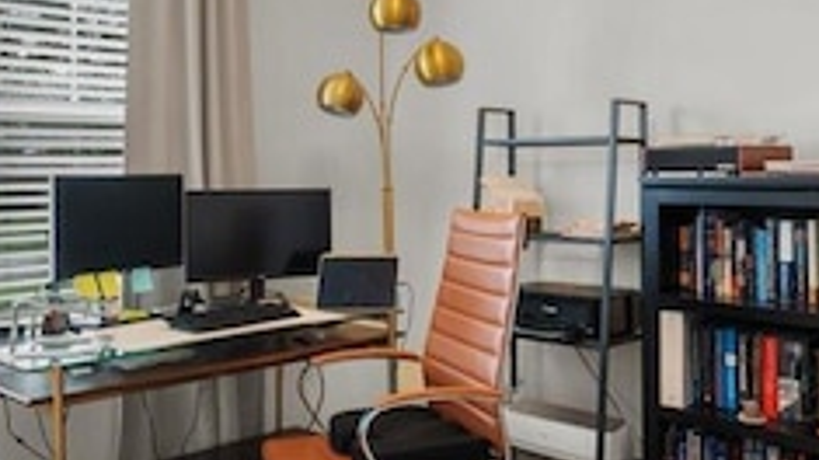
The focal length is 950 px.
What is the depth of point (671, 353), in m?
2.904
